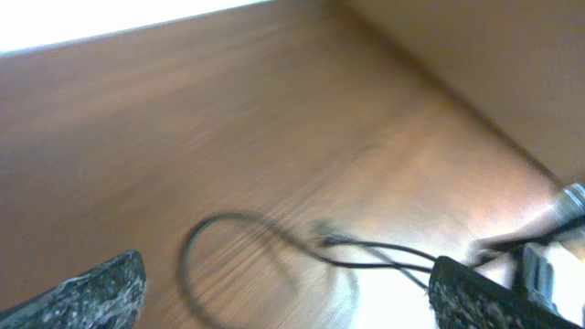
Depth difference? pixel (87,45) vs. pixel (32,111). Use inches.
3.0 in.
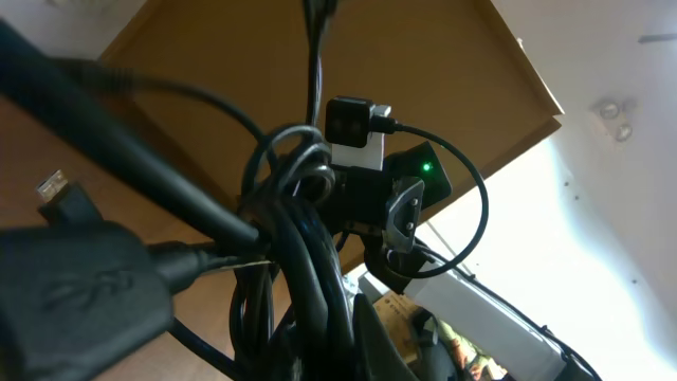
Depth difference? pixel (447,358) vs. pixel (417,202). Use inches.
83.4 in.
